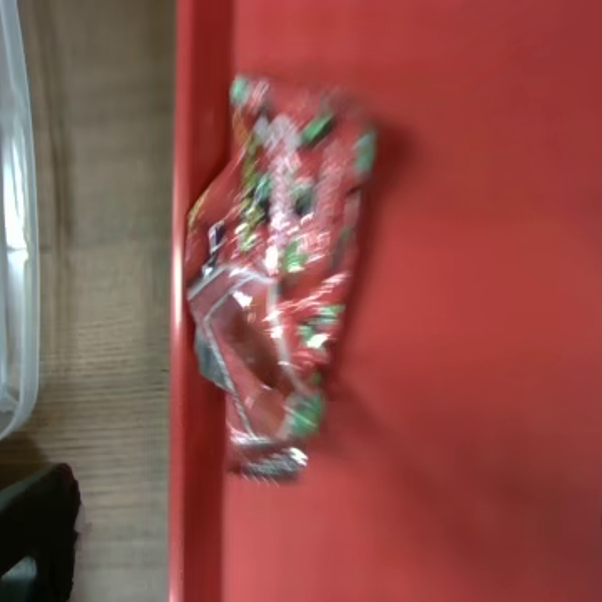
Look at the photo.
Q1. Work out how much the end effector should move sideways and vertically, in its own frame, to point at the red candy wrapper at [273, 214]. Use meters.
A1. Left 0.023 m, up 0.021 m

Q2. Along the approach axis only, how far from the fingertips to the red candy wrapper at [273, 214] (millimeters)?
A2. About 96 mm

